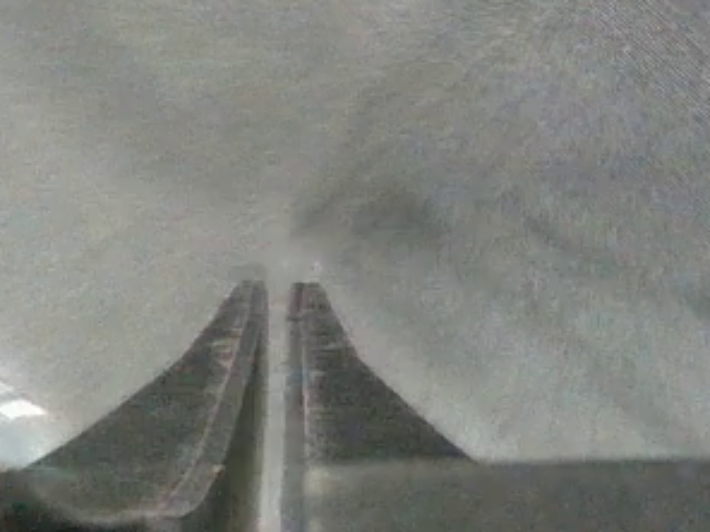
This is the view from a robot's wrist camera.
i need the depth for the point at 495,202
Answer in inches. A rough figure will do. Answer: Somewhere near 6 inches.
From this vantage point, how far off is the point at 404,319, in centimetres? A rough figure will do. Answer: It's 16 centimetres away.
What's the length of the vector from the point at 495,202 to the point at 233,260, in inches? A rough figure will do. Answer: Estimated: 2 inches.
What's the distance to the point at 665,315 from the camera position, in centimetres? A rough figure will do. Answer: 15 centimetres or so.
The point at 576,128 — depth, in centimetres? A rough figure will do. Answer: The depth is 13 centimetres.
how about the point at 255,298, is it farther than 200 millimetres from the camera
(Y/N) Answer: N.
